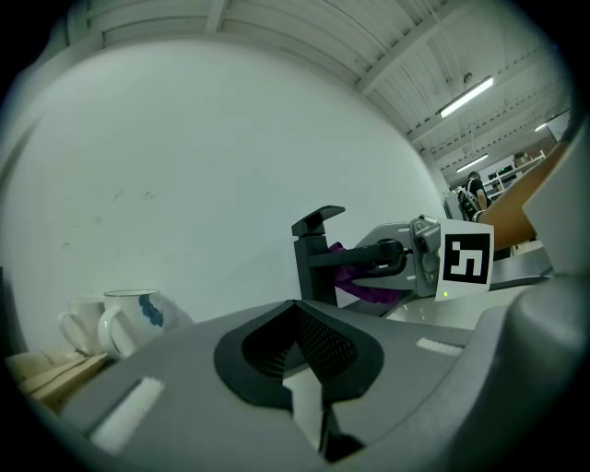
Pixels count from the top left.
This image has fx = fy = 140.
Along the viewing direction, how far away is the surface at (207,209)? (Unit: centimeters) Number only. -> 21.7
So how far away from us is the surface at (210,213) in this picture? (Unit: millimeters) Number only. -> 218
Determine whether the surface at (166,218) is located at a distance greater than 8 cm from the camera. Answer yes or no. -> yes
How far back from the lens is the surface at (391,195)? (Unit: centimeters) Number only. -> 55.0
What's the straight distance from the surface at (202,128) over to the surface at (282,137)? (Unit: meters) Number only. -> 0.206
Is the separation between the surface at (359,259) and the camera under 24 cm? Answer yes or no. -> yes
